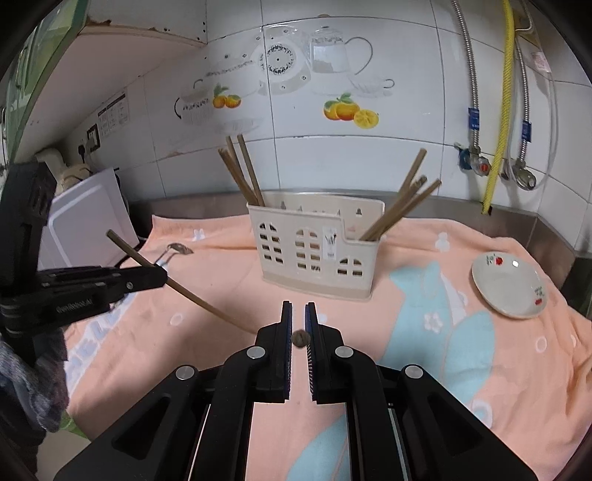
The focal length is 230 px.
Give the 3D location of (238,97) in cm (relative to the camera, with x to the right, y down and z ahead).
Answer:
(-11.3, -30.4, 36.4)

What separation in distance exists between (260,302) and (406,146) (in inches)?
15.02

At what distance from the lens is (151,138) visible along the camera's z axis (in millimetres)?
443

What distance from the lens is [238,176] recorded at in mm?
286

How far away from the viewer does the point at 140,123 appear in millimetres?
419

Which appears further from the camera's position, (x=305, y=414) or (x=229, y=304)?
(x=229, y=304)

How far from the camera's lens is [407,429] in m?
0.048

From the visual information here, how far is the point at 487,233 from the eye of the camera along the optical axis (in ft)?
1.195

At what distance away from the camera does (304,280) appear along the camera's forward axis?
35.8 cm

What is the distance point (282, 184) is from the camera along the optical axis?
1.497 ft

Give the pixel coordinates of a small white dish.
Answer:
[509, 287]

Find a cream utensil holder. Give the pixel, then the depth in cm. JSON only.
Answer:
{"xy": [316, 252], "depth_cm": 31.8}

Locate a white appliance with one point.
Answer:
(89,222)

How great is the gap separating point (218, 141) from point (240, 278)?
29.2 centimetres

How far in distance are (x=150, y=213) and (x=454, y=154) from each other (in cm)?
75.8

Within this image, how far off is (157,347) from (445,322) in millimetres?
442

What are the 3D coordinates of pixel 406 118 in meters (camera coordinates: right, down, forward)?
(0.200, -0.241, 0.325)

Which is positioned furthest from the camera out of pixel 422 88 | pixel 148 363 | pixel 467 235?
pixel 467 235

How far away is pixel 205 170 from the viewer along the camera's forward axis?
1.554ft

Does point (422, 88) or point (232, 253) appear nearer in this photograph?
point (422, 88)
